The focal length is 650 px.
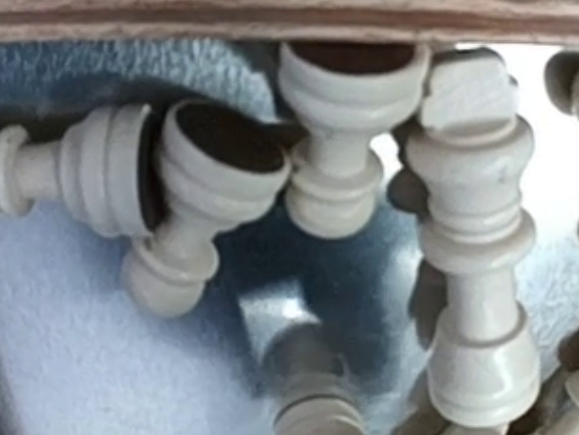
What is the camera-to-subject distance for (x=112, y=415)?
107mm

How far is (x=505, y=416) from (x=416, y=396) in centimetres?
2.2

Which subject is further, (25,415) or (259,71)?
(25,415)

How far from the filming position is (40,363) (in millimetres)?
100

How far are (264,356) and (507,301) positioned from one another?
0.039m

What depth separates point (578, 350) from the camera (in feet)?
0.362

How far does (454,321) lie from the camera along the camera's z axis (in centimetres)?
8.9

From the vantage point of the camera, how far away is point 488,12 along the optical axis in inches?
2.73

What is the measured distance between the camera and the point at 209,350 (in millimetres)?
101

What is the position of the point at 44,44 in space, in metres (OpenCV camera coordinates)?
(-0.031, -0.021, 0.076)

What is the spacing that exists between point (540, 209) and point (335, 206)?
35mm

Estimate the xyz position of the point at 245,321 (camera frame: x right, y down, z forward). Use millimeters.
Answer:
(-7, 16, 99)

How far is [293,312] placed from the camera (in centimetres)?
9.9

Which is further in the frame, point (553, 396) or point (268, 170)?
point (553, 396)

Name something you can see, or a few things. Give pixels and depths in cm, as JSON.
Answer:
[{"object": "grey tray", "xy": [359, 8], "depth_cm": 6.8}]

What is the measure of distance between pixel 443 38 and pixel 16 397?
89 millimetres

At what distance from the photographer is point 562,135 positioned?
0.088 metres
